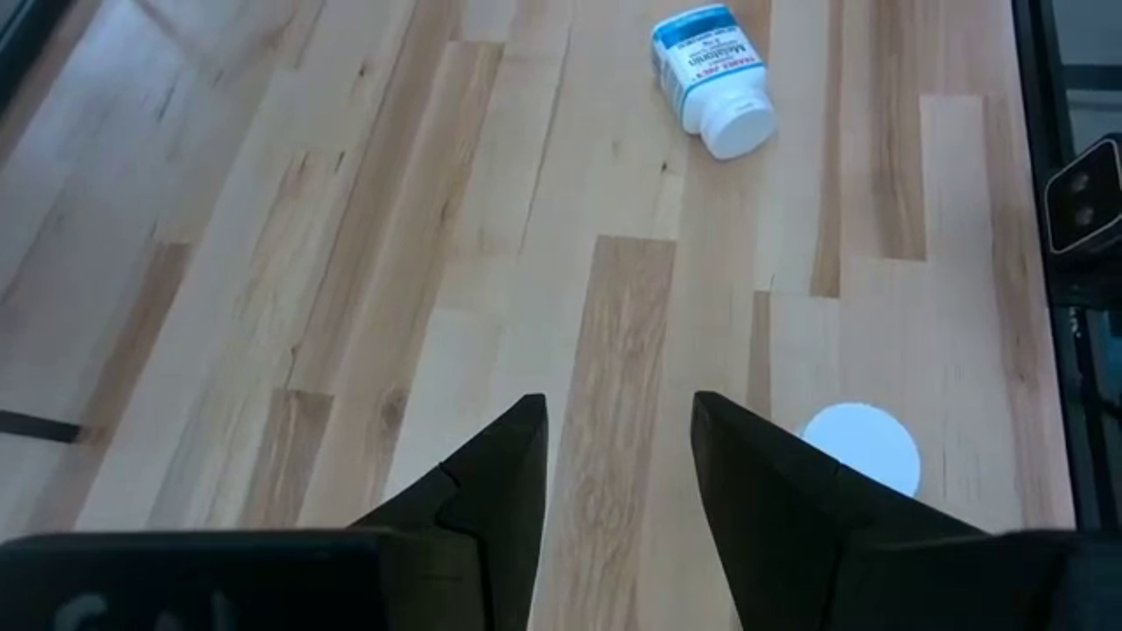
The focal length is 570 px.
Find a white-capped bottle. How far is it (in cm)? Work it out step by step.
Position in the image: (712, 74)
Edges: (672, 104), (759, 58)
Size in the image = sqrt((759 - 672)^2 + (104 - 58)^2) = 98 px
Actual size: about 5.2 cm
Depth = focal length * actual size / size in the image = 570 * 5.2 / 98 = 30.2 cm
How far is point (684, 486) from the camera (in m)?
0.276
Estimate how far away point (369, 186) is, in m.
0.370
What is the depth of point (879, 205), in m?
0.313
